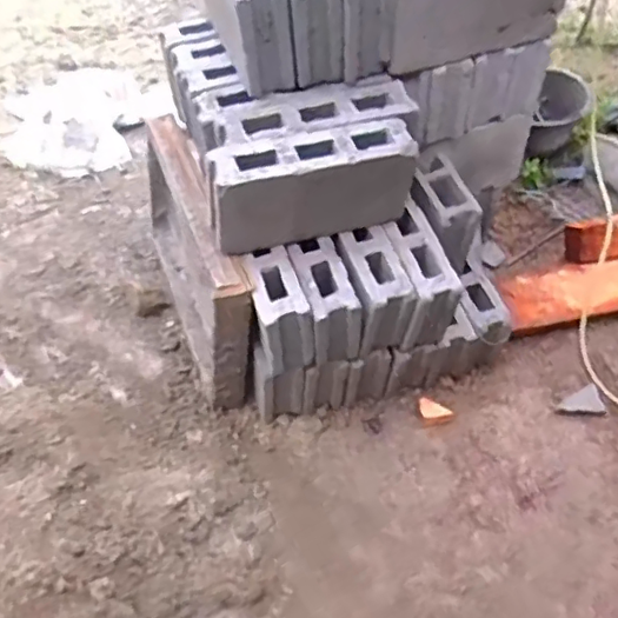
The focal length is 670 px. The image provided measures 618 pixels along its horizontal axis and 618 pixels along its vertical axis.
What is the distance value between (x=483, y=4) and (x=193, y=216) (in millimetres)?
732

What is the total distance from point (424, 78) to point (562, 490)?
966 millimetres

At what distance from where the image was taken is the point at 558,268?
1.87 meters

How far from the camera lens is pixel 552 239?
1.92 m

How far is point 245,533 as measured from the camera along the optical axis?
1420mm

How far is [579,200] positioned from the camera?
1.94m

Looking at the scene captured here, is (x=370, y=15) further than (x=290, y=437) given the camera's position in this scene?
No

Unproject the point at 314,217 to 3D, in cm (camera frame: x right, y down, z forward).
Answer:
(1.2, -19.0, 138.6)

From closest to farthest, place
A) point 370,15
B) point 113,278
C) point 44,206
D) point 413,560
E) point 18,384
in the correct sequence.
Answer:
1. point 370,15
2. point 413,560
3. point 18,384
4. point 113,278
5. point 44,206

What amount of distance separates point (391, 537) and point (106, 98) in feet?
6.18

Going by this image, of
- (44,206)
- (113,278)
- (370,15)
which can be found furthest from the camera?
(44,206)

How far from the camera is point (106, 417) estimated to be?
1.53 metres

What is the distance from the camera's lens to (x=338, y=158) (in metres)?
1.25

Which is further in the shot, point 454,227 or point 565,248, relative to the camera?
point 565,248

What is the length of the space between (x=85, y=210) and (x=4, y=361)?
1.941ft

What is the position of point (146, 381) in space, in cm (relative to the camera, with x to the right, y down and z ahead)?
(-39.2, 17.6, 160.5)

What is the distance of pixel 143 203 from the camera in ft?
6.80

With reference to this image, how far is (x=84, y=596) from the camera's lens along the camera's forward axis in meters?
1.20

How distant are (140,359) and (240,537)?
511 mm

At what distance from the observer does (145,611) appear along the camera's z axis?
4.084 ft

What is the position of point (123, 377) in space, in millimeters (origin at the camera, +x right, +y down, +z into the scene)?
(-458, 168, 1637)

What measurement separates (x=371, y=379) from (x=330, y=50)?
716 mm

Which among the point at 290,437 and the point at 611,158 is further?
the point at 611,158
